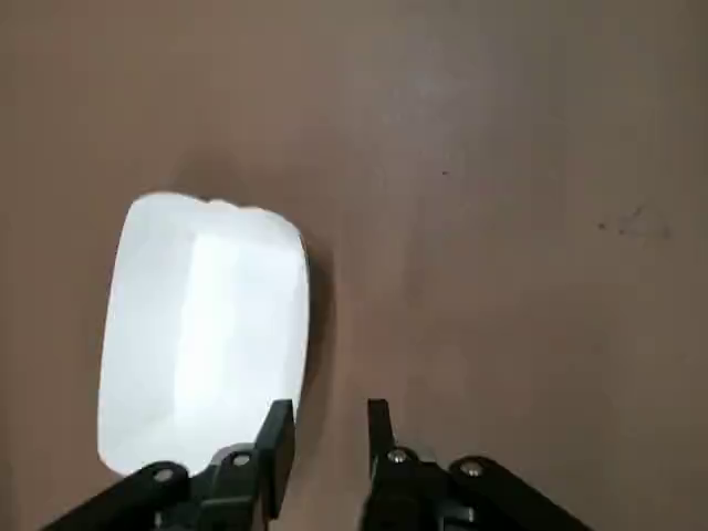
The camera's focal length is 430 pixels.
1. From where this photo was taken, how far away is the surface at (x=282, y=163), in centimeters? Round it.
25 centimeters
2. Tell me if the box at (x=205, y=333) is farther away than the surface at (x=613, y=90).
Yes
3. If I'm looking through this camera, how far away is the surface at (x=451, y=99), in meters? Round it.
0.23 meters
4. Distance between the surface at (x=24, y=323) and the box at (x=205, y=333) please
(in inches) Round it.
6 inches
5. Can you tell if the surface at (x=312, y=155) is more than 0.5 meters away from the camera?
No
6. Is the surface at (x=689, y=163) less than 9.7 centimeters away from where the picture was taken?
No
